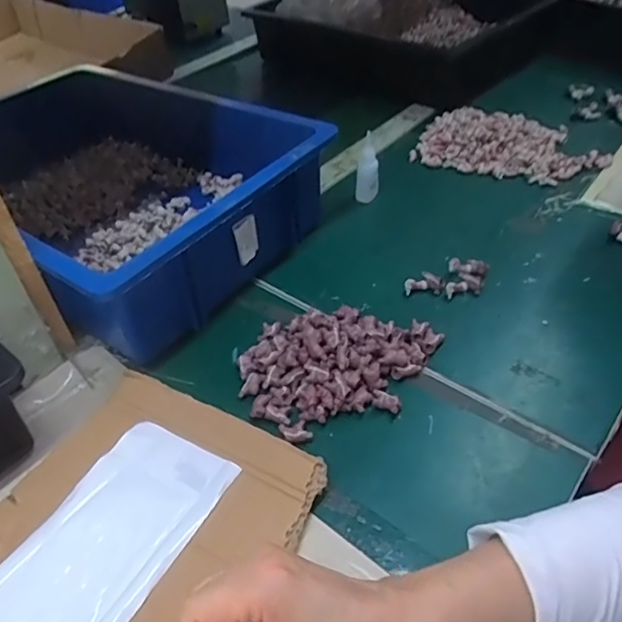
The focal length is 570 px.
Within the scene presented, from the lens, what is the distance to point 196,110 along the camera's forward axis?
675 millimetres

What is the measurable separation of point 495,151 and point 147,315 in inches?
19.60

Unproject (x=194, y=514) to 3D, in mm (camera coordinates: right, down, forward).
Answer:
(-82, 142, 393)

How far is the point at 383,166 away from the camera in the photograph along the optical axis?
722 millimetres

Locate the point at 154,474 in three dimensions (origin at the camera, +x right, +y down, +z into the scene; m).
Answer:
(-0.117, 0.122, 0.421)

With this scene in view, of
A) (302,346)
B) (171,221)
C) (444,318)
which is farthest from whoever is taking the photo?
(171,221)

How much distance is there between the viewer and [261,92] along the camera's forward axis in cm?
110.6

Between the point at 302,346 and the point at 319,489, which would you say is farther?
the point at 302,346

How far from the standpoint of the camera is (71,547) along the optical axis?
38.0 cm

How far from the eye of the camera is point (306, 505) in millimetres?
397

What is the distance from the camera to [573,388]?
476 mm

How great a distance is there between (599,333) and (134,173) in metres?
0.581

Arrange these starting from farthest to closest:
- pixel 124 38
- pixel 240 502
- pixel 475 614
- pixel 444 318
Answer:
pixel 124 38, pixel 444 318, pixel 240 502, pixel 475 614

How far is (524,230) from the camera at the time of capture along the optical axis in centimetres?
63.8

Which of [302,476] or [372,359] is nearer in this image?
[302,476]

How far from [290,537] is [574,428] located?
237 millimetres

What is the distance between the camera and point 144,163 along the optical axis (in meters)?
0.755

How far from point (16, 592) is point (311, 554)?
19.2 cm

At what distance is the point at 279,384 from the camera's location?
0.482 meters

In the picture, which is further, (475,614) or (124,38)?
(124,38)

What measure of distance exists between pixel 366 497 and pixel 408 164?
0.480 metres

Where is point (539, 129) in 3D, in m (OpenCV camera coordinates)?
(0.308, -0.244, 0.767)

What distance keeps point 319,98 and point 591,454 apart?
0.798 meters
